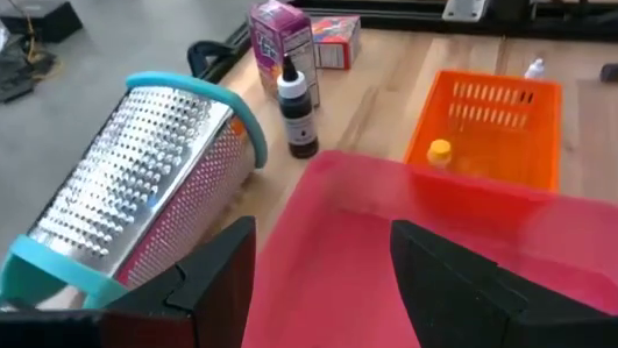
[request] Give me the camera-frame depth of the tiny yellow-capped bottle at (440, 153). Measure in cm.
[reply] 31.6 cm
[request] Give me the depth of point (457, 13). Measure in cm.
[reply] 54.5 cm
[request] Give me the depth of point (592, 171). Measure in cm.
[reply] 36.2 cm
